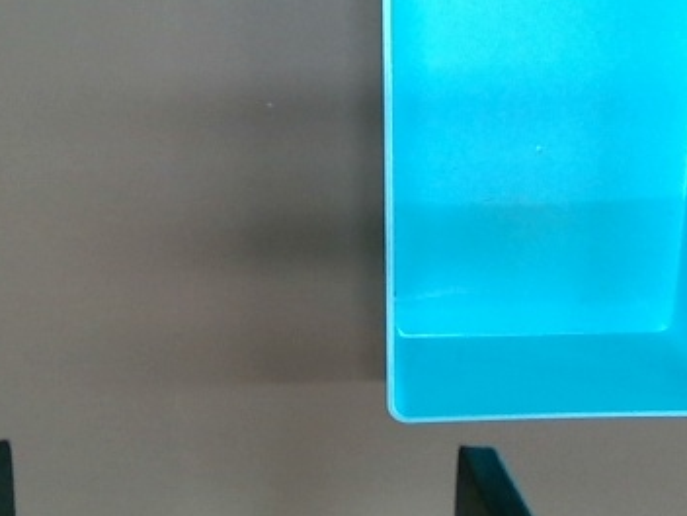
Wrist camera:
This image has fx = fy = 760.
What's the z-distance of point (373,397) from the camera? Give it in inches. Roughly is fine. Just the number.
Answer: 25
What's the straight distance from point (100,319) over to point (373,397)? Give it in inches. Roughly is fine. Just the number.
Answer: 9
How long would a straight line from point (391,255) to point (118,176) be? Give it in inches. Roughly is fine. Just the number.
Answer: 9
Of point (391,255) and point (100,319), which sits deeper in the scene?
Answer: point (100,319)
Is distance camera to point (118,176) smaller than 13 inches? Return a boolean.
Answer: False
Please determine how far apart point (63,106) and point (596,317) are. Give it in inches. Roughly is fine. Just the number.
Answer: 17
